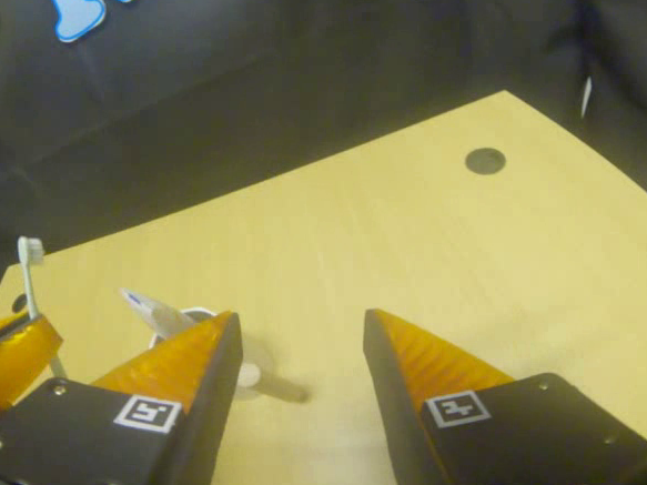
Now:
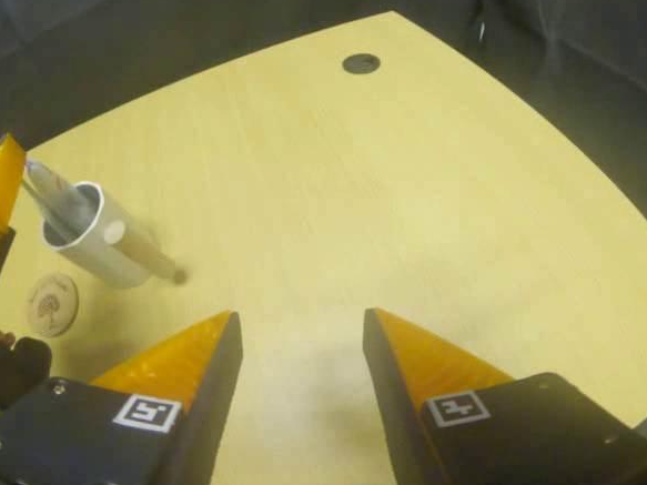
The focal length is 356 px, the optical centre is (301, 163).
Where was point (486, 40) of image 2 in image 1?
[590, 114]
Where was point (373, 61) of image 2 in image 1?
[494, 154]
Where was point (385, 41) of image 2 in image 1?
[500, 127]
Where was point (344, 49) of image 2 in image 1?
[459, 138]
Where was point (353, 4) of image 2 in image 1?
[463, 83]
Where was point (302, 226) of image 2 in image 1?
hidden
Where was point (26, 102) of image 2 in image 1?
[115, 180]
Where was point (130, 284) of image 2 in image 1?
[246, 405]
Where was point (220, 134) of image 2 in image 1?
[343, 241]
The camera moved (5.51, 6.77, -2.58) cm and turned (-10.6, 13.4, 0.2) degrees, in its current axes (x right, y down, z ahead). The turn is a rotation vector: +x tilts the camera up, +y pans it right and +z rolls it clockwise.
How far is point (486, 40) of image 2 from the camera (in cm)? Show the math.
Same point in image 1: (590, 114)
Lens distortion: too large to triangulate
Depth ≈ 60.4 cm
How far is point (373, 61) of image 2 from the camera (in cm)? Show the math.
Same point in image 1: (494, 154)
Lens distortion: too large to triangulate
Depth ≈ 48.7 cm
